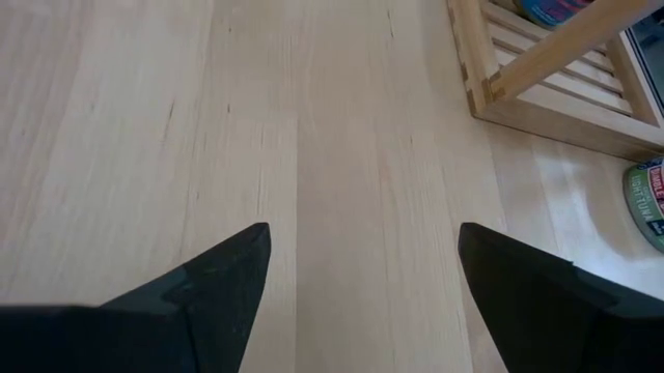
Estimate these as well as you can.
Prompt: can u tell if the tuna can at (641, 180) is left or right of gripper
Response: right

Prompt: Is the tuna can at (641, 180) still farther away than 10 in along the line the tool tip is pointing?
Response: nope

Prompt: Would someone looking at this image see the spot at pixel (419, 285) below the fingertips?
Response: yep

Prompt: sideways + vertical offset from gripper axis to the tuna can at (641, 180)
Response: 10.1 in to the right / 1.6 in down

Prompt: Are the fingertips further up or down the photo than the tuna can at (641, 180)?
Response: down

